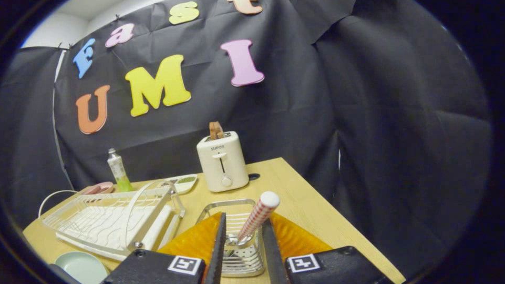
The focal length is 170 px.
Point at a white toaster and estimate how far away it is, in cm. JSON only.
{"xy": [219, 151], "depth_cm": 43.8}
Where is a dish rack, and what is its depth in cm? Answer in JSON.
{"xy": [111, 223], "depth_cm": 28.1}
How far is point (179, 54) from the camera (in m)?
0.69
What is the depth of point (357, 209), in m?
0.67
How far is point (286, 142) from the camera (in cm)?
80.9
